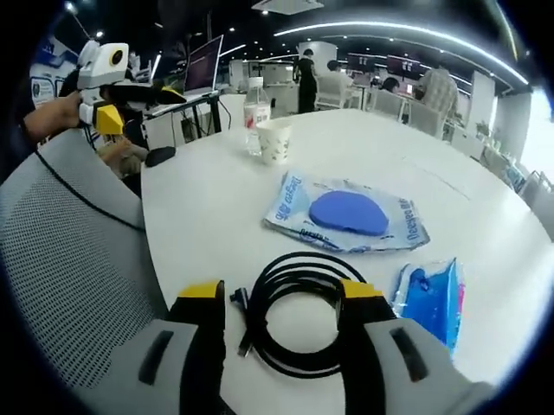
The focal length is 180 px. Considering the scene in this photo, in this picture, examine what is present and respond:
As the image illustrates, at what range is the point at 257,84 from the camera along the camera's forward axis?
1.055 ft

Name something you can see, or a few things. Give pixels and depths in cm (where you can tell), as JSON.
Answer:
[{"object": "coiled black cable", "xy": [299, 311]}, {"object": "smaller blue packet", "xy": [430, 298]}, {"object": "white table", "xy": [216, 207], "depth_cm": 26.8}, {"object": "blue lid", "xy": [350, 216], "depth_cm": 23.0}]

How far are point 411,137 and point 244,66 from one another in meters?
5.785

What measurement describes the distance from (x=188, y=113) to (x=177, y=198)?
65.45 inches

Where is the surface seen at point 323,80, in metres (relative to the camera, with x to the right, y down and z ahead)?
(0.714, -2.032, 2.459)

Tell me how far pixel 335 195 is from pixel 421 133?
0.853m

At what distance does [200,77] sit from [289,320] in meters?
0.853

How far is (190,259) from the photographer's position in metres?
0.194

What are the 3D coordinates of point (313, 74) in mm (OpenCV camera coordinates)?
(644, -2464, 2809)

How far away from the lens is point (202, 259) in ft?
0.639

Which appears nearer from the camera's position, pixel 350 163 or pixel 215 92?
pixel 350 163

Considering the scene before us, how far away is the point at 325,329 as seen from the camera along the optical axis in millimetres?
132

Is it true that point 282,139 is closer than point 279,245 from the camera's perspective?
No

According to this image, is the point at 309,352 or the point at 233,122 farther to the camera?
the point at 233,122

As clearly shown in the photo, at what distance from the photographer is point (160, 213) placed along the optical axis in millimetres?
258

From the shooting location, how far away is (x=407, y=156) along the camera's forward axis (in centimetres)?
42.5

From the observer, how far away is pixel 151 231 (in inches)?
8.94

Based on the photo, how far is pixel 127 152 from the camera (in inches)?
40.08
